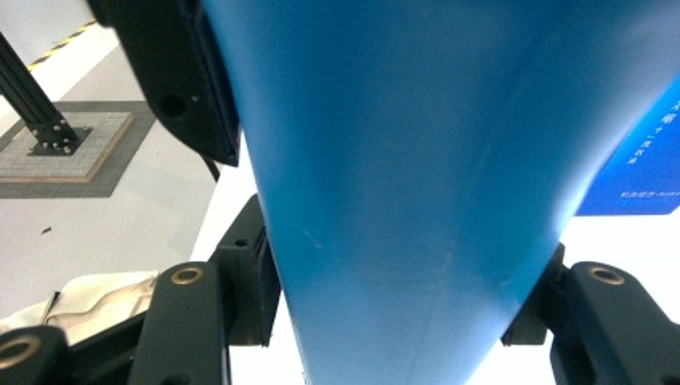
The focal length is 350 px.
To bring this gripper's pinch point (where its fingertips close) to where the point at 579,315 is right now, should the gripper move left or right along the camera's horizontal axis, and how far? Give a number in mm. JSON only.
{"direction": "right", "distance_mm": 34}

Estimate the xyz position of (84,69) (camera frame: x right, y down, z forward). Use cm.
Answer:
(-120.7, -58.7, 163.8)

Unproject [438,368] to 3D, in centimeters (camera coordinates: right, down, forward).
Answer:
(2.3, 4.0, 7.9)

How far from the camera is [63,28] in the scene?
1665 mm

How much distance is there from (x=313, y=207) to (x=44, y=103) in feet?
4.981

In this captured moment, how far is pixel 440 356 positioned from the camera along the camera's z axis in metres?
0.075

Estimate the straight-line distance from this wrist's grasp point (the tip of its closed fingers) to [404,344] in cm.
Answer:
4.7

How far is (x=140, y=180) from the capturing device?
3.923 feet

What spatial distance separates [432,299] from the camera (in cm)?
6.1

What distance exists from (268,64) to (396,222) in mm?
27

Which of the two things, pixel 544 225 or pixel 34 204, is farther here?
pixel 34 204

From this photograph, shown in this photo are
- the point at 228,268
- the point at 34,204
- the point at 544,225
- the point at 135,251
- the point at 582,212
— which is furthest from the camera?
the point at 34,204

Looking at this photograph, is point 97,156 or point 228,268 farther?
point 97,156

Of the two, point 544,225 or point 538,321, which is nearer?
point 544,225

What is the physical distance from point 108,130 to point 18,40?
0.638 meters

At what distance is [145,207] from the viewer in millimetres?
1117

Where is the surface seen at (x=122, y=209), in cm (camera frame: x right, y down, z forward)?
(-69.2, 5.1, 110.9)

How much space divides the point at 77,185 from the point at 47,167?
0.461 ft

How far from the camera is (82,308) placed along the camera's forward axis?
1.238 ft

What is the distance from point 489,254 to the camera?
54 millimetres

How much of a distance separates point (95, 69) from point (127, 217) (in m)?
1.046

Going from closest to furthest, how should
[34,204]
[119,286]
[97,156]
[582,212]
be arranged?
1. [582,212]
2. [119,286]
3. [34,204]
4. [97,156]

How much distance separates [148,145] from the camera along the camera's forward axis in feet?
4.376

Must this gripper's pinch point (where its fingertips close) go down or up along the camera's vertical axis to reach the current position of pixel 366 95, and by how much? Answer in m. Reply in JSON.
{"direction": "up", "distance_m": 0.019}

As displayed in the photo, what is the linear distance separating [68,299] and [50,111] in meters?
1.130

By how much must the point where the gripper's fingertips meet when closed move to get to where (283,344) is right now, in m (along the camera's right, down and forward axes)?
(-0.044, 0.086, 0.105)

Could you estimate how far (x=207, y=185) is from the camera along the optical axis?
1184 mm
